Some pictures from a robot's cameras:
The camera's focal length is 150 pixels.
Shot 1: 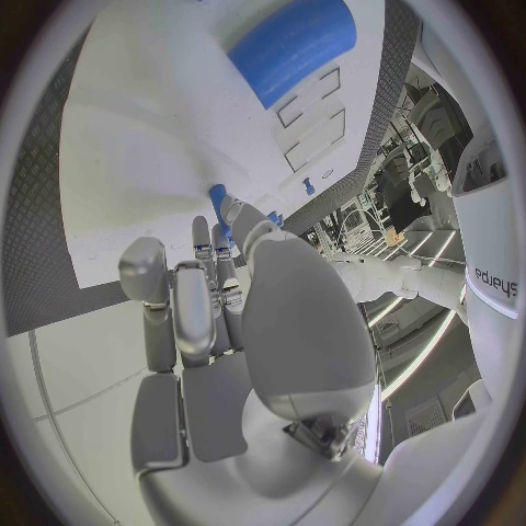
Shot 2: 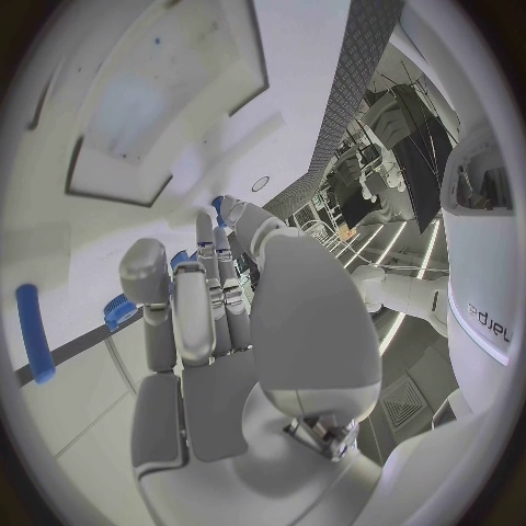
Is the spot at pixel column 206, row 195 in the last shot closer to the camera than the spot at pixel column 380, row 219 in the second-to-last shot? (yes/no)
Yes
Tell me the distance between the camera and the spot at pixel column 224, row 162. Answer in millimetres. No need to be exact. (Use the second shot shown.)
89 millimetres
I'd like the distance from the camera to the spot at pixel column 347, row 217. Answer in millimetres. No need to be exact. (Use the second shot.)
2404 millimetres
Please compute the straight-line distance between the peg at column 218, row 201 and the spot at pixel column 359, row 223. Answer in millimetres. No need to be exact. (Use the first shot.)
2728 millimetres
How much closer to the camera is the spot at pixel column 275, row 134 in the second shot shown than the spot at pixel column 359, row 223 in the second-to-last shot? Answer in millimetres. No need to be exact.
2051 millimetres
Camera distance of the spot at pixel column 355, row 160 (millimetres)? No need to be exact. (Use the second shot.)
1592 millimetres
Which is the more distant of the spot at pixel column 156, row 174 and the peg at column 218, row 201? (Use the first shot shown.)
The peg at column 218, row 201
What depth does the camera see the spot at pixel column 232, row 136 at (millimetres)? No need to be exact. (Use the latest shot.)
72 millimetres
